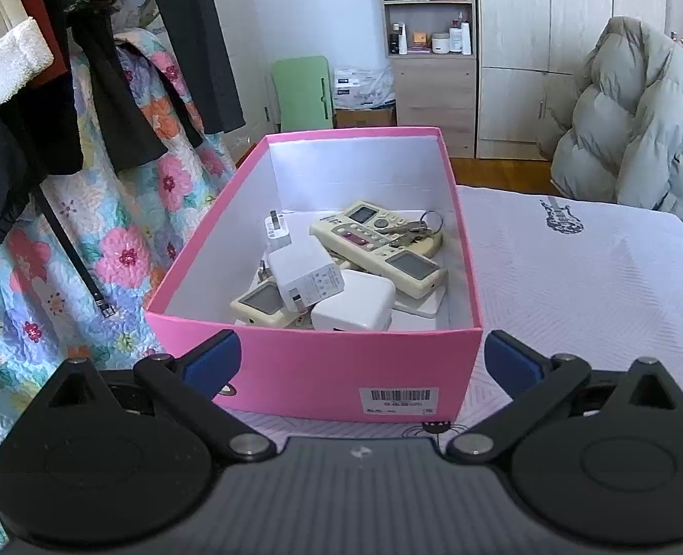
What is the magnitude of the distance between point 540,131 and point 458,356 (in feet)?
4.857

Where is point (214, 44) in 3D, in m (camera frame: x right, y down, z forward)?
(-0.336, -0.588, 0.809)

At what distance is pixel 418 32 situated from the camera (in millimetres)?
1775

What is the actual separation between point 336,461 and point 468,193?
471 millimetres

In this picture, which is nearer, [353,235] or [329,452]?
[329,452]

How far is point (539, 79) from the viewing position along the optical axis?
63.65 inches

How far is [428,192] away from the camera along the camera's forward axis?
1.464 feet

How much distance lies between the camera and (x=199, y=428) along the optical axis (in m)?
0.066

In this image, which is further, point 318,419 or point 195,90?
point 195,90

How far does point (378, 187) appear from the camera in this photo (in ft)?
1.487

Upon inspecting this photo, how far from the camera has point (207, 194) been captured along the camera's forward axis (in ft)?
3.709

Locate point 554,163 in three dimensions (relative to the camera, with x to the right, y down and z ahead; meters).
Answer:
(0.676, -0.351, 1.041)

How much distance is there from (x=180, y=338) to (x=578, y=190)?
3.678 feet

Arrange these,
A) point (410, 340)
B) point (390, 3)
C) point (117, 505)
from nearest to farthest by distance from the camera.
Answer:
point (117, 505) → point (410, 340) → point (390, 3)

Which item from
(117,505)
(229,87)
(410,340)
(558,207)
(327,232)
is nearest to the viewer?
(117,505)

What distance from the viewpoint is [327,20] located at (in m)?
1.906

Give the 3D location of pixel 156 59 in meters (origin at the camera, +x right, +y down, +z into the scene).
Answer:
(-0.514, -0.579, 0.828)

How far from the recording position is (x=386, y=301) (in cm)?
29.9

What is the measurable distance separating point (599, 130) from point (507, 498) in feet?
3.713

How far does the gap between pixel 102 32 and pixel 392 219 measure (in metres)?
0.893

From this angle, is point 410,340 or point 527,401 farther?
point 410,340

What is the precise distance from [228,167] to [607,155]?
1199 mm

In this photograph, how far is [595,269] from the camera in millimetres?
349
